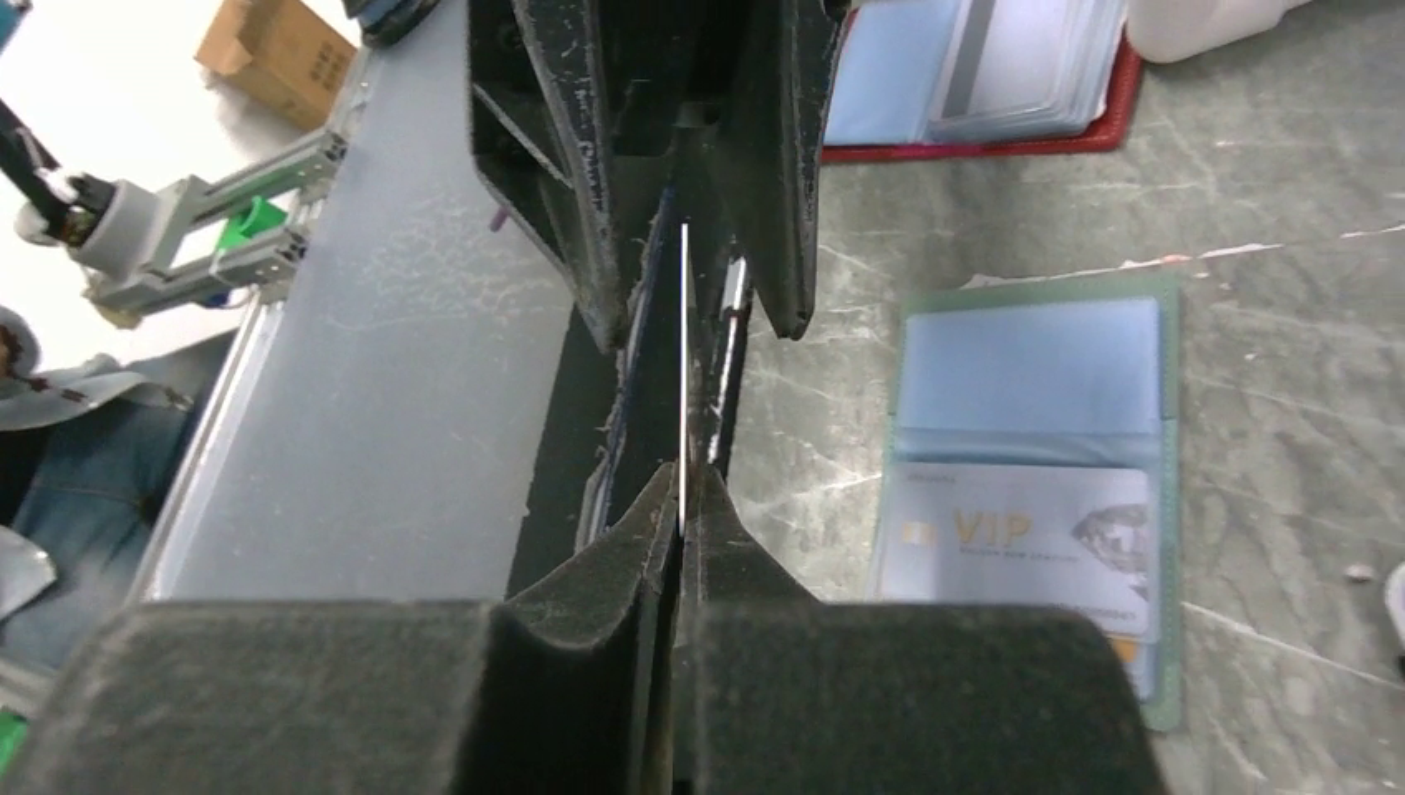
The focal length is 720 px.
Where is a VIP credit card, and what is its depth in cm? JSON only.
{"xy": [1003, 534], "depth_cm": 25.3}
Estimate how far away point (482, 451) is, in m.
0.43
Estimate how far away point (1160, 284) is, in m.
0.27
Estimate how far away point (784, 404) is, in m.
0.34
